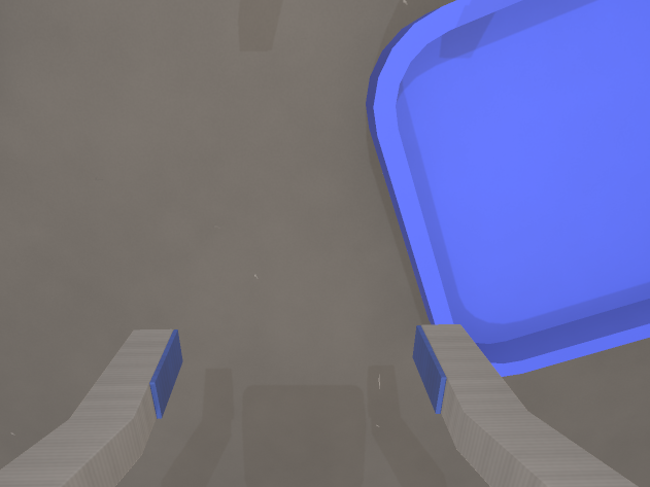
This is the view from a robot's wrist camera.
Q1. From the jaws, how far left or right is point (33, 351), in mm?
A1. Left 130 millimeters.

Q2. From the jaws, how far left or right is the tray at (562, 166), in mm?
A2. Right 107 millimeters.

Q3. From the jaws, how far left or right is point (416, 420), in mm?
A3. Right 65 millimeters.

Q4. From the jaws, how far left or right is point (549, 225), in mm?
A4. Right 108 millimeters.

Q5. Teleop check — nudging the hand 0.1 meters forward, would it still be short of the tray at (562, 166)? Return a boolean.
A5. False

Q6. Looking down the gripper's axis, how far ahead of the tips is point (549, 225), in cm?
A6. Around 7.7 centimeters.

